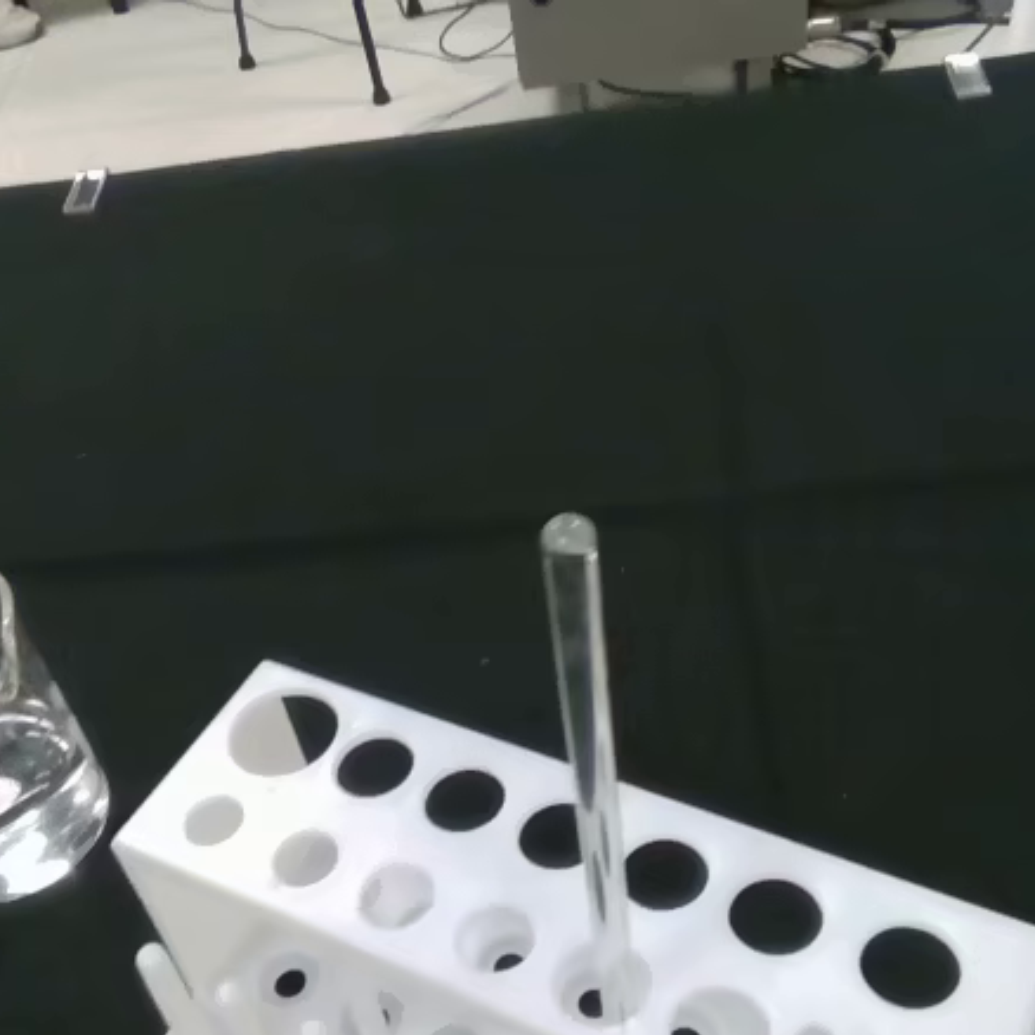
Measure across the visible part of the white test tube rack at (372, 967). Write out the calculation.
True span ≈ 21.4 cm
Edge pixels: (142, 897), (953, 897)
Span in the image = 953 − 142 = 811 px
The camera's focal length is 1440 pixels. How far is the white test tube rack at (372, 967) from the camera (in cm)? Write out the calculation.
Depth = focal length × true span / span in the image = 1440 × 21.4 / 811 = 38.0 cm
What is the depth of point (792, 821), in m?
0.465
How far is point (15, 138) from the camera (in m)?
2.701
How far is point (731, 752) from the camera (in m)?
0.488
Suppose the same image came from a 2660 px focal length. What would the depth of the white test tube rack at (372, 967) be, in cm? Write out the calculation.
Depth = focal length × true span / span in the image = 2660 × 21.4 / 811 = 70.2 cm
